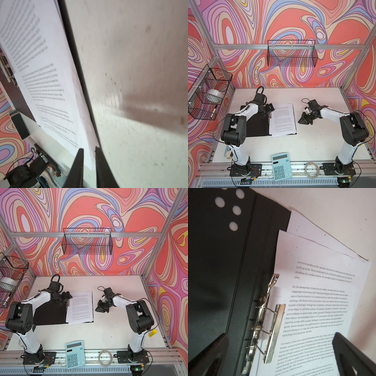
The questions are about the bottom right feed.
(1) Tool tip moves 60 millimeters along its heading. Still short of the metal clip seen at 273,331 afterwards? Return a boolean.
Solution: False
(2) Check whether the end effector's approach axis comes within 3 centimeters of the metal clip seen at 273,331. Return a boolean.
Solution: True
